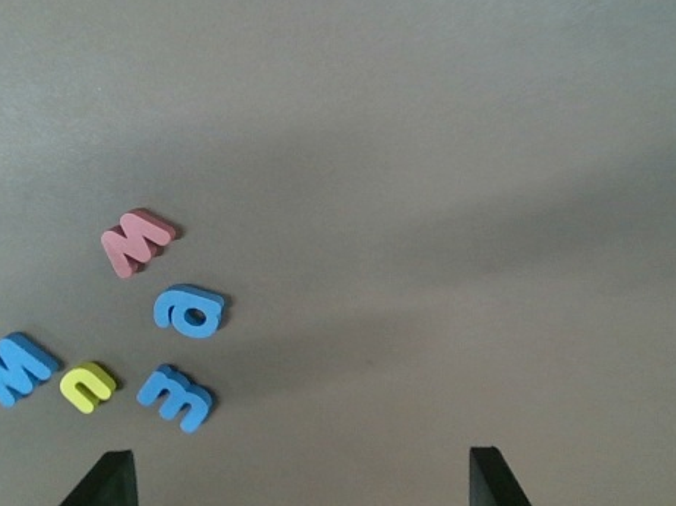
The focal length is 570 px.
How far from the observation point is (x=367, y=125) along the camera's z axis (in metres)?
0.257

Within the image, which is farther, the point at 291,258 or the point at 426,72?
the point at 291,258

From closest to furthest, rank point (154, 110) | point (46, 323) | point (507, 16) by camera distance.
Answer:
point (507, 16), point (154, 110), point (46, 323)

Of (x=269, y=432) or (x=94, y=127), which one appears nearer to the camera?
(x=94, y=127)

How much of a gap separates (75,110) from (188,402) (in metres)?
0.158

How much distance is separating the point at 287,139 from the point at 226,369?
127 mm

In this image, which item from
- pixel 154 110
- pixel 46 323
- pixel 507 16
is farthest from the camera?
pixel 46 323

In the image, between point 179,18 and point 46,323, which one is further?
point 46,323

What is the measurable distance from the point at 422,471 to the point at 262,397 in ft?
0.324

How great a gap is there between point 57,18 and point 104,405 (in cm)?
20.0

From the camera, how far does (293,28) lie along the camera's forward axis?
0.806 feet

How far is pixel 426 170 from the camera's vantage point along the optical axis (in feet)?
0.860

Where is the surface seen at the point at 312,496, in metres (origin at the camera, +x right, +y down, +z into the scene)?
(-0.015, 0.141, 0.326)

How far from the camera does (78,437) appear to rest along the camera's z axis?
32.2 centimetres

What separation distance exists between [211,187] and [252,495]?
0.595 ft

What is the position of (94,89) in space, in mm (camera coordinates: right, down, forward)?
(-112, -75, 259)

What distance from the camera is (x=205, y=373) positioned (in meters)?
0.304

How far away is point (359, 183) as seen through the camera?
26.6 cm

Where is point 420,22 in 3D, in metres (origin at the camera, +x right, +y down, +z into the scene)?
(0.035, -0.099, 0.242)

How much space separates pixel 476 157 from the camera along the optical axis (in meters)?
0.259

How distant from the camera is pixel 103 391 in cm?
30.2

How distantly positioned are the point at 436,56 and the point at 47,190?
0.196 meters

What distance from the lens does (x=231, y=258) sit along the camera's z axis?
28.2 centimetres
